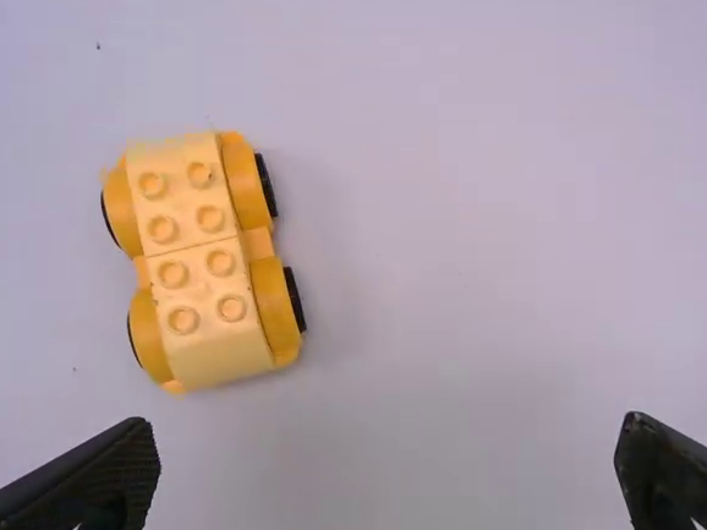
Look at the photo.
> How far into the scene is the pale yellow block at x=180, y=196, counting from the camera? [meters] Just the number.
0.164
> Looking at the image, is the pale yellow block at x=180, y=196 situated on the gripper's left or right?
left
